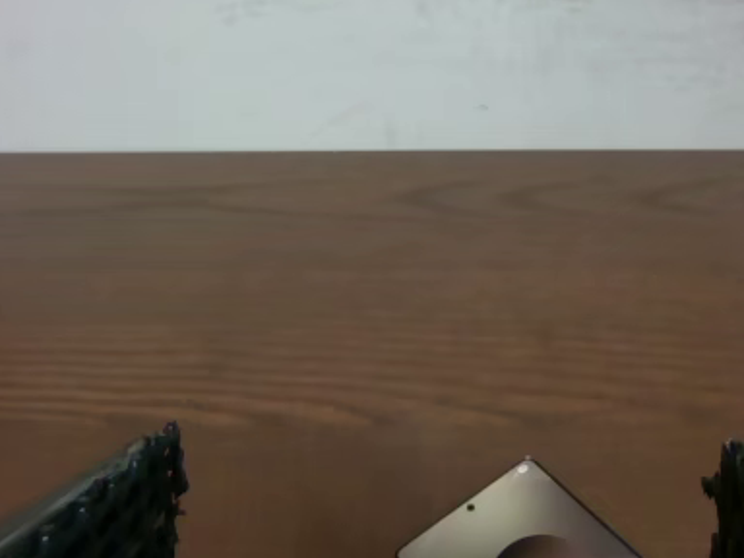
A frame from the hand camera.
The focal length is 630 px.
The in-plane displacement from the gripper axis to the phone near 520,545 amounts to 2.4cm right and 14.6cm down.
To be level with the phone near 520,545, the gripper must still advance 10.5cm.
